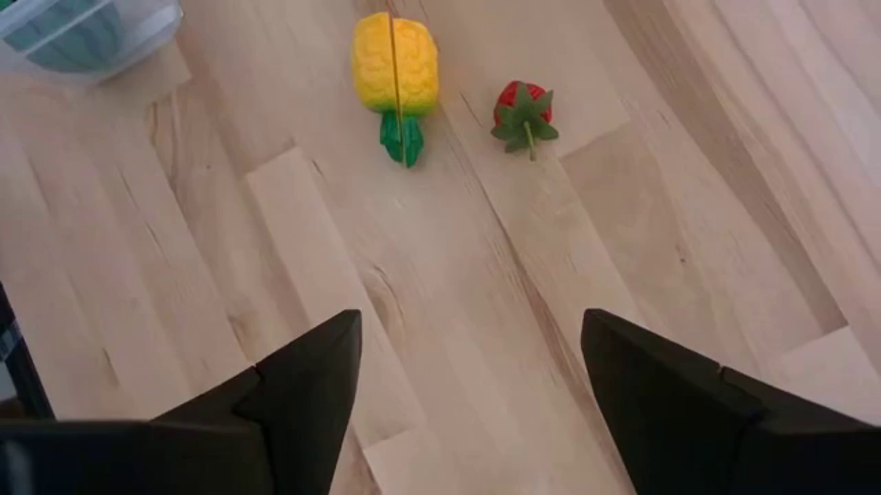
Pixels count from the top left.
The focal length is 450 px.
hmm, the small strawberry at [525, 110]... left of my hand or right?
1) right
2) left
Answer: 1
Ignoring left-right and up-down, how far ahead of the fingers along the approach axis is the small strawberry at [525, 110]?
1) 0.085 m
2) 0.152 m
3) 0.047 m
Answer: 2
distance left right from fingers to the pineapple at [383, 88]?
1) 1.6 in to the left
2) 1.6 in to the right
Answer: 1
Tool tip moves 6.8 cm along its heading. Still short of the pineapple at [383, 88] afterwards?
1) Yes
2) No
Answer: 1
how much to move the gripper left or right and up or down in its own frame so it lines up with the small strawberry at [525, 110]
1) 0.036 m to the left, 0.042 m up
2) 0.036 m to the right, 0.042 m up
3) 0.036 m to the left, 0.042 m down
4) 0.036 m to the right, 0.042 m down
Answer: 2
